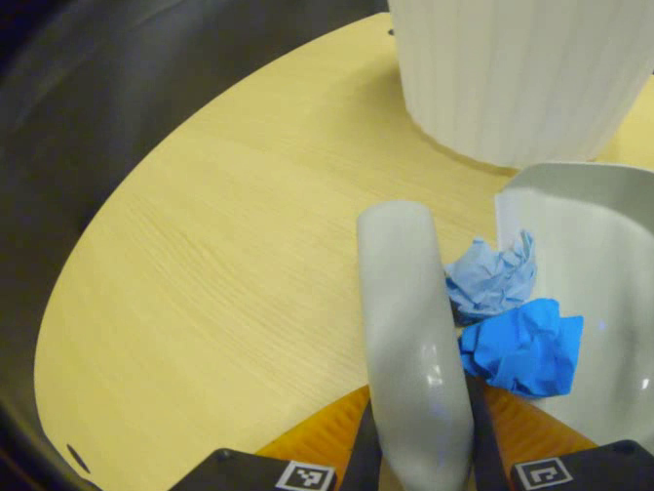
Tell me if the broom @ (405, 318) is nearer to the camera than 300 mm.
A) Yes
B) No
A
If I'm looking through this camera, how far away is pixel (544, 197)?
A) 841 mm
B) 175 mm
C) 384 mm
B
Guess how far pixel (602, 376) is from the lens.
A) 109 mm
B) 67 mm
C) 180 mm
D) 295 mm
A
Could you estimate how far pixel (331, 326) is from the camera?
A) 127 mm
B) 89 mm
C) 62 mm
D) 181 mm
D
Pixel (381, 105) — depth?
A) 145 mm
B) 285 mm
B
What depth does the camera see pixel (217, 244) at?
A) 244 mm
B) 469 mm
A
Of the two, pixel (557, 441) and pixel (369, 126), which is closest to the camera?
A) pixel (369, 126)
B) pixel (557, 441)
B
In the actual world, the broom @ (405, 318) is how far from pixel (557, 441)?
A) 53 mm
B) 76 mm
B
